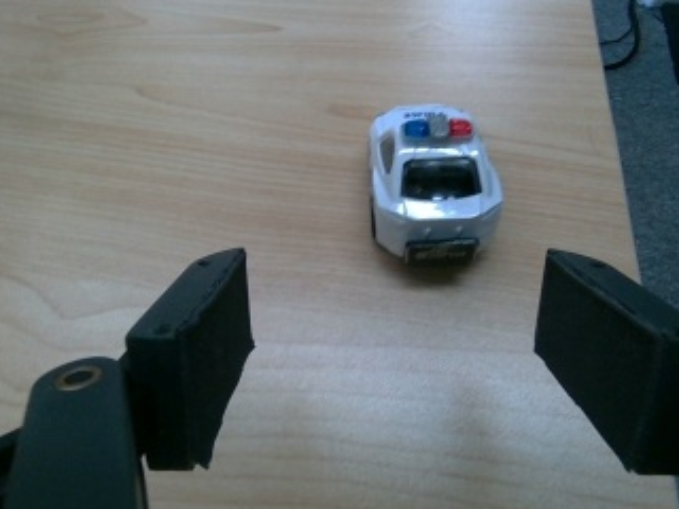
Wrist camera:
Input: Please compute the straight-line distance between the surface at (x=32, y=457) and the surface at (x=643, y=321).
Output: 3.3 inches
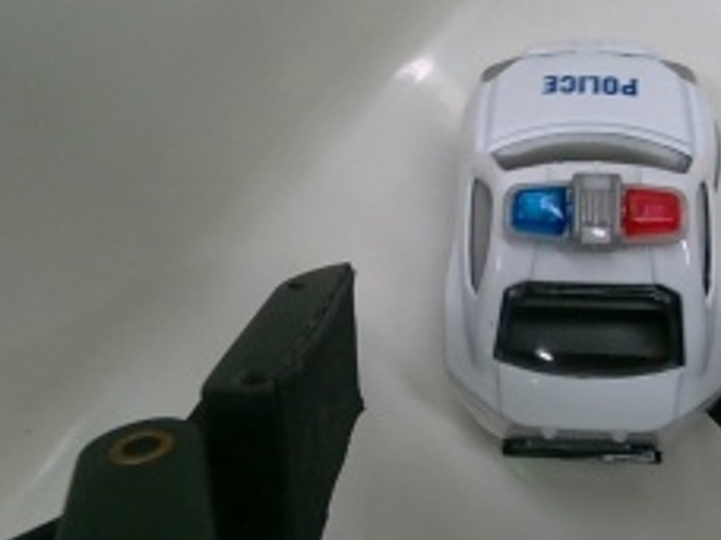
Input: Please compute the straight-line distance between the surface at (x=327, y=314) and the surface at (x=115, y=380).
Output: 2.3 inches
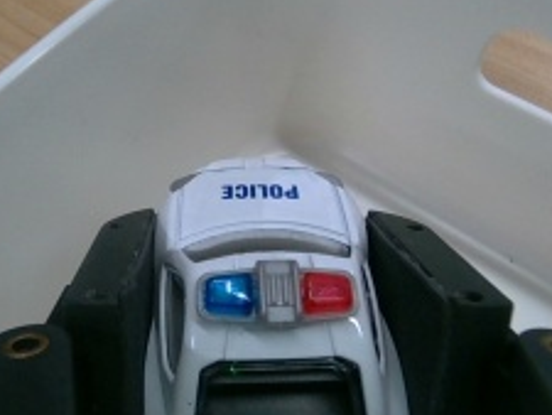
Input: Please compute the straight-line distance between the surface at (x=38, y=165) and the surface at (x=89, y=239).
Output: 1.3 inches
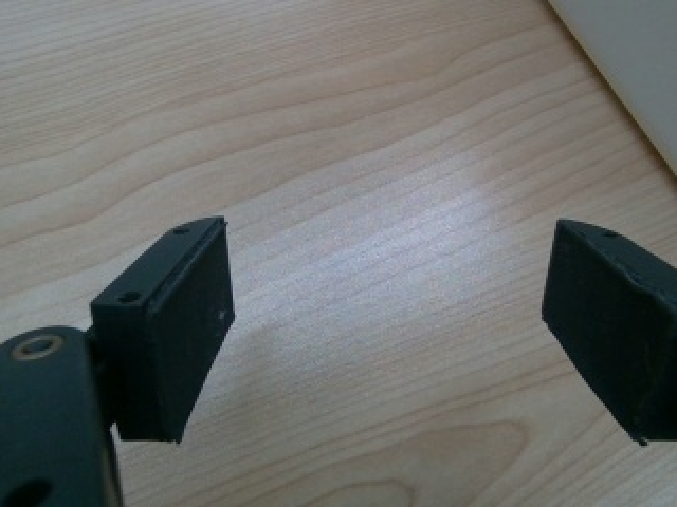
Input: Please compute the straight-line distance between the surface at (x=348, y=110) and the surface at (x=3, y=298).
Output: 4.8 inches
